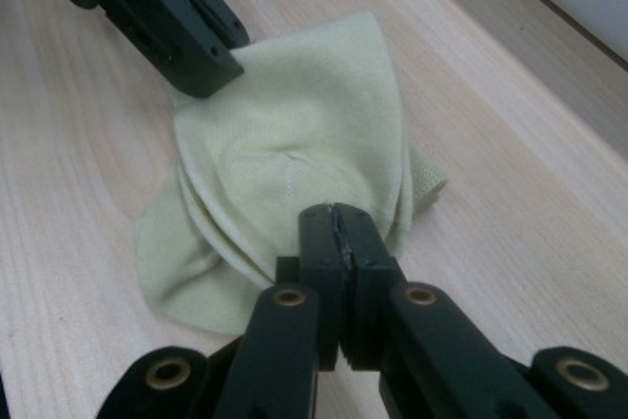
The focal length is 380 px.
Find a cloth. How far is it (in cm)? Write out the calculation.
Pixel: (292, 144)
Opposite edges: (138, 242), (401, 109)
Size in pixels = sqrt((401 - 138)^2 + (242 - 109)^2) = 295 px
Physical size: about 8.1 cm
Distance = focal length * physical size / size in pixels = 380 * 8.1 / 295 = 10.4 cm
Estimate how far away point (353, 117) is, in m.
0.10
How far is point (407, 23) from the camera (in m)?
0.17
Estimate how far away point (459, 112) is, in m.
0.15
